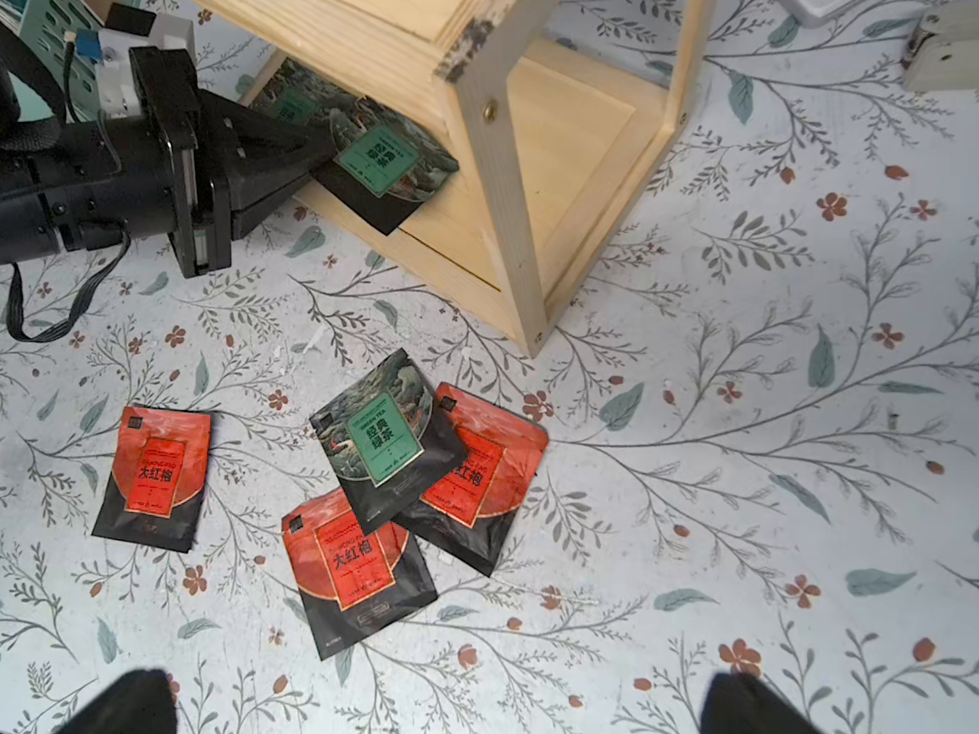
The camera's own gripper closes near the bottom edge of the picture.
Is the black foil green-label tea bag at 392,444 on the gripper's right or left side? Left.
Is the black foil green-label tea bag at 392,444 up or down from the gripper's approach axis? Down.
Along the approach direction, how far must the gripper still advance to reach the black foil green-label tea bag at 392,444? Approximately 9.7 inches.
